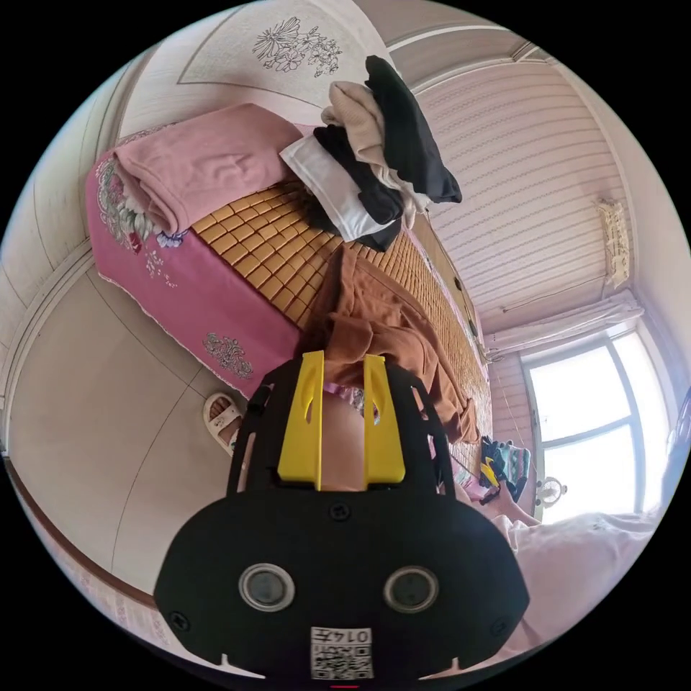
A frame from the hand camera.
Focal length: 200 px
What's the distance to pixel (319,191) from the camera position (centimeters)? 33.3 cm.
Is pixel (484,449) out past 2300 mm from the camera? No.
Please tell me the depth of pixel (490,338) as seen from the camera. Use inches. 97.1 in.
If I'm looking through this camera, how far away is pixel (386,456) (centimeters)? 6.7 cm.
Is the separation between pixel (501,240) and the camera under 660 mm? No.
